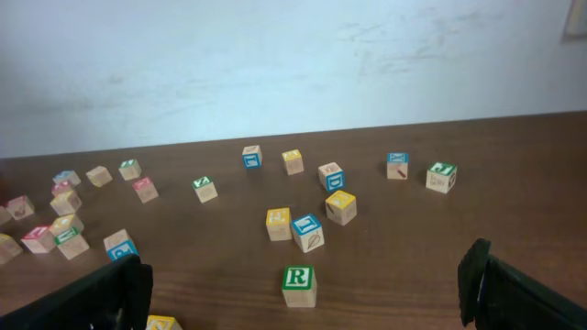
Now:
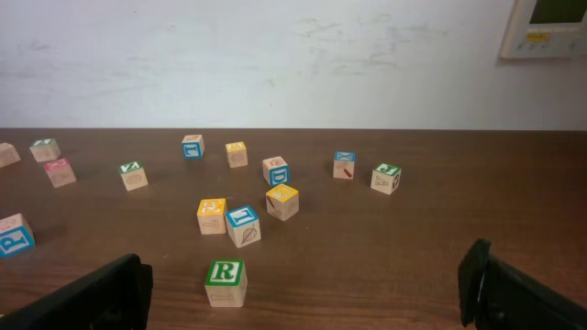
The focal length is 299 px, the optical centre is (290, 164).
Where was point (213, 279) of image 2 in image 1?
[288, 283]
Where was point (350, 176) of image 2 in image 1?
[404, 176]
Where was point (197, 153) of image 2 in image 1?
[256, 163]
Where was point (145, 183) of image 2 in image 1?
[215, 195]
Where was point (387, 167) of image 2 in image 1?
[442, 166]
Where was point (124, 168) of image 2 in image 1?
[197, 183]
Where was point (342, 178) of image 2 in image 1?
[396, 178]
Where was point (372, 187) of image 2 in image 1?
[428, 186]
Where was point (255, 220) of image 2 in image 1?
[318, 227]
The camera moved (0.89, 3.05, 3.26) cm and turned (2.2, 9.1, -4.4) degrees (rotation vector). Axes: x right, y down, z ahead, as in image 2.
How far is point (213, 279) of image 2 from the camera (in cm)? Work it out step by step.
Match in image 1: (288, 283)
Lens distortion: small
Without the rotation = (288, 283) rotated by (-2.2, -9.1, 4.4) degrees = (230, 296)
Parallax in x = 230 - 213 = 17 px
Pixels from centre = 230 - 290 = -60 px
Depth = (focal length * move right - pixels from centre * move ahead) / parallax = (299 * 0.89 - (-60) * 3.26) / 17 = (266.11 - (-195.6)) / 17 = 461.71 / 17 = 27.2 cm
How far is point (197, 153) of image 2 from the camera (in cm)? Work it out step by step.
Match in image 1: (256, 163)
Lens distortion: small
Without the rotation = (256, 163) rotated by (-2.2, -9.1, 4.4) degrees = (206, 170)
Parallax in y = 170 - 153 = 17 px
Pixels from centre = 170 - 164 = 6 px
Depth = (focal length * move down - pixels from centre * move ahead) / parallax = (299 * 3.05 - 6 * 3.26) / 17 = (911.95 - 19.56) / 17 = 892.39 / 17 = 52.5 cm
